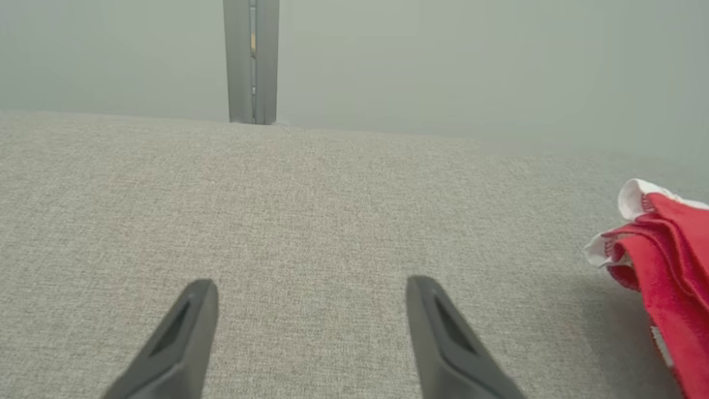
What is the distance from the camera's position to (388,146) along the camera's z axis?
40.5cm

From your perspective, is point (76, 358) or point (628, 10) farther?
point (628, 10)

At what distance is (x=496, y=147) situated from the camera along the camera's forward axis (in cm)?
43.0

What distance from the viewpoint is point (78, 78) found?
67.5 centimetres

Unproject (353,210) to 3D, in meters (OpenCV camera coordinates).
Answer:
(-0.001, 0.007, 0.298)

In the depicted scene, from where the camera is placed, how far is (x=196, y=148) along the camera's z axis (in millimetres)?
360

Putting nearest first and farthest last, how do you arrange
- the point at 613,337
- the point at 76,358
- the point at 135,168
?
the point at 76,358, the point at 613,337, the point at 135,168

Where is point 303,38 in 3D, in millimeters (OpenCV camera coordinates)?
(-70, -220, 679)

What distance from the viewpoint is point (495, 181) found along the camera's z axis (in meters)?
0.36

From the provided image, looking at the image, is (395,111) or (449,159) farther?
(395,111)

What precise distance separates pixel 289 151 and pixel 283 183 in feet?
0.20

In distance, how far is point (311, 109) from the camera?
0.73m

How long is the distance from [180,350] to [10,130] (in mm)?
402

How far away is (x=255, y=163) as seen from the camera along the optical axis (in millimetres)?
346

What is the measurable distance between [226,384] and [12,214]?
184 mm

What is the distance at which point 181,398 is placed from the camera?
7.9 centimetres

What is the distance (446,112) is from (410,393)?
59.8cm

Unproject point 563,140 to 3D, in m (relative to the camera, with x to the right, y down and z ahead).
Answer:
(0.312, -0.085, 0.771)

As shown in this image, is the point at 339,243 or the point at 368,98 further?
the point at 368,98

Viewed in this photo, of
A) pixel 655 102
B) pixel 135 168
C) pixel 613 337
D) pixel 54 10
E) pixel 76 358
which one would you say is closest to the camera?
pixel 76 358

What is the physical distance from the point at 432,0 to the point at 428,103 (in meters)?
0.14

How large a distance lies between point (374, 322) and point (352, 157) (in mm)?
179

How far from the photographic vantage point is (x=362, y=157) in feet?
1.24
